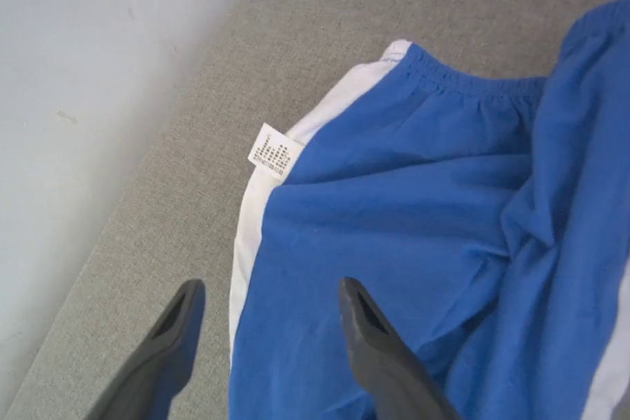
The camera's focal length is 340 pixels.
The label at (275, 151) width in cm? Digits only.
Answer: 2
